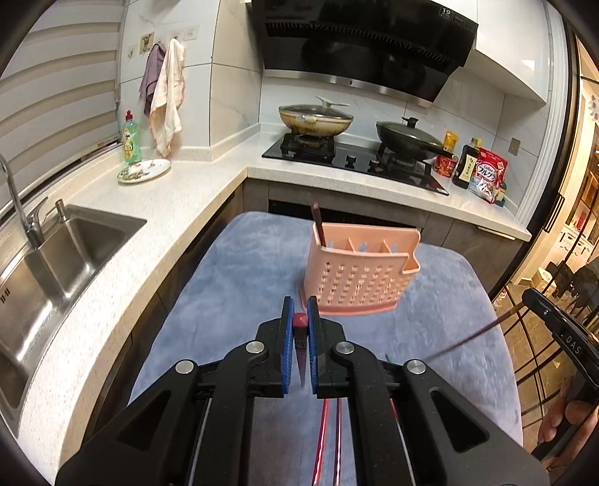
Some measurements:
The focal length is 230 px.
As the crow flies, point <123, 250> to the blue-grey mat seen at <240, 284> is 0.248 meters.
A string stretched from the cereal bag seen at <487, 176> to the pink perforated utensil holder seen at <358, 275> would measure 1.073 meters.
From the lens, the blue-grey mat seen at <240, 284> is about 0.410 meters away.
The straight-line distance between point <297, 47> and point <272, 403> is 1.239 meters.
